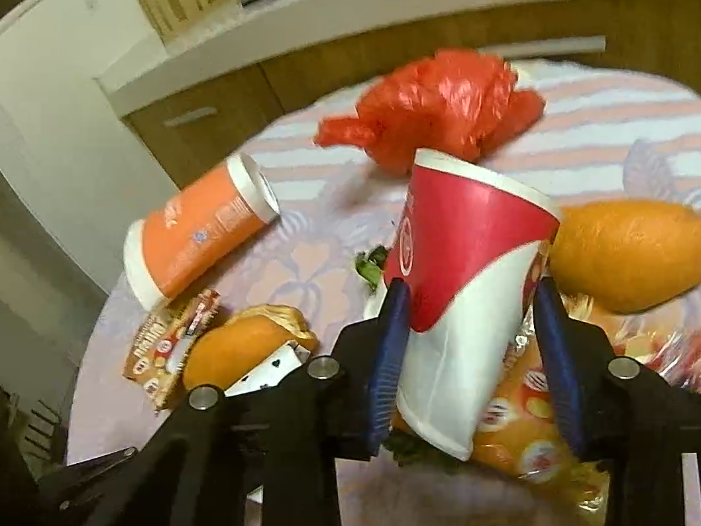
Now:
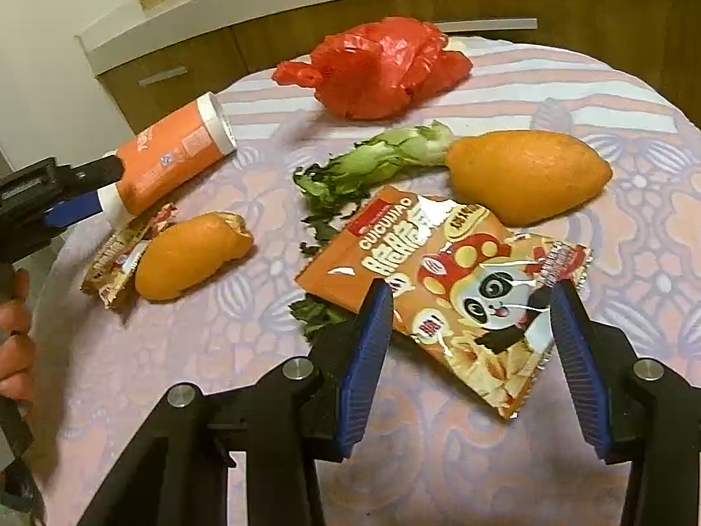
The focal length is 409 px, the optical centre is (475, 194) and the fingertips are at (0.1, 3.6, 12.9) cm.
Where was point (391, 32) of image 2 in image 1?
[450, 72]
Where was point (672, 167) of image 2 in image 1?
out of view
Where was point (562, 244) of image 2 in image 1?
[679, 332]
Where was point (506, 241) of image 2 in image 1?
[623, 340]
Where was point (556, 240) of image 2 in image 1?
[673, 329]
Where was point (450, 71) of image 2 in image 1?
[523, 113]
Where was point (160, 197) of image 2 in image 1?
[198, 275]
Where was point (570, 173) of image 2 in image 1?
[686, 253]
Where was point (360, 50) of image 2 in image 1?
[419, 106]
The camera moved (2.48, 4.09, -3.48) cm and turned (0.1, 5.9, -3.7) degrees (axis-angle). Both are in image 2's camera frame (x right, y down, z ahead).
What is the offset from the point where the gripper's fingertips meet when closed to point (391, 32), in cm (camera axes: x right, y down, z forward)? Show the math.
Match in image 1: (450, 72)
Lens distortion: too large to triangulate
Depth ≈ 27.1 cm
Right of the camera ≈ -6.0 cm
Down from the camera ≈ -11.6 cm
From the fingertips = (right, down, depth) − fingertips = (-6.0, -11.6, 27.1) − (0.1, 3.6, 12.9) = (-6.1, -15.2, 14.2) cm
If I closed now, would that point be between the fingertips? no
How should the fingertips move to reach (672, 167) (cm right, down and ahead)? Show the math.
Match in image 1: out of view, so can't triangulate
Depth ≈ 22.1 cm
Right of the camera ≈ 11.6 cm
Down from the camera ≈ -1.6 cm
From the fingertips = (right, down, depth) − fingertips = (11.6, -1.6, 22.1) − (0.1, 3.6, 12.9) = (11.5, -5.2, 9.2) cm
If I closed now, would that point be between the fingertips? no
